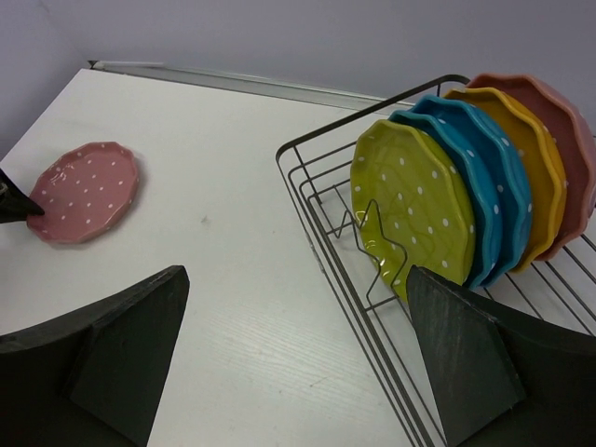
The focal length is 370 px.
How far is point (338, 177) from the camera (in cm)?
53.1
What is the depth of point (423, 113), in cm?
35.8
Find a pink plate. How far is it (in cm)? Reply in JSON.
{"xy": [86, 191], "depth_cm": 60.2}
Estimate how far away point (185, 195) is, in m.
0.569
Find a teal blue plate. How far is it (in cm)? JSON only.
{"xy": [475, 125], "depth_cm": 30.2}
